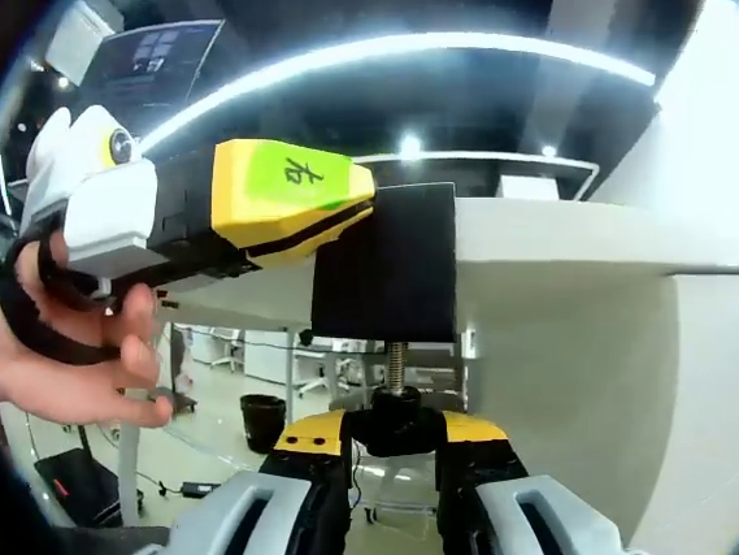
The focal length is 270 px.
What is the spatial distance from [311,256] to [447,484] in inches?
3.58

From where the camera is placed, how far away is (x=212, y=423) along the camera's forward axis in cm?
132.8

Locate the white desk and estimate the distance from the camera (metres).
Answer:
(579,247), 0.074 metres

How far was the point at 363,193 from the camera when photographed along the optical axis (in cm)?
7.8

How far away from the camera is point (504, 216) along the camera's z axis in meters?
0.084

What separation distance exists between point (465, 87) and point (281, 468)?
2866 millimetres

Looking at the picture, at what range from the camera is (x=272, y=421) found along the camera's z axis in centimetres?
115.1

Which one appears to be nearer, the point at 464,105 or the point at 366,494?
the point at 366,494

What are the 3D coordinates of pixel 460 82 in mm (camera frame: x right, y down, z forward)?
(797, -1841, 1980)

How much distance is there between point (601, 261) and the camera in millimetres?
72

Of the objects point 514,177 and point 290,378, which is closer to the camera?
point 290,378

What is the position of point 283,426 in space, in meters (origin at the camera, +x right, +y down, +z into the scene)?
(-0.445, 0.738, 1.173)

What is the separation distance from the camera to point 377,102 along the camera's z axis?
7.704 feet

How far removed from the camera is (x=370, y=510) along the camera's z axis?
0.700m

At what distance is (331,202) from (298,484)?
0.078 metres

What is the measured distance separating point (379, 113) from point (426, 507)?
3116 mm

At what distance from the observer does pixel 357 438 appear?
9.4 centimetres

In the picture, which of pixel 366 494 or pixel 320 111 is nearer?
pixel 366 494
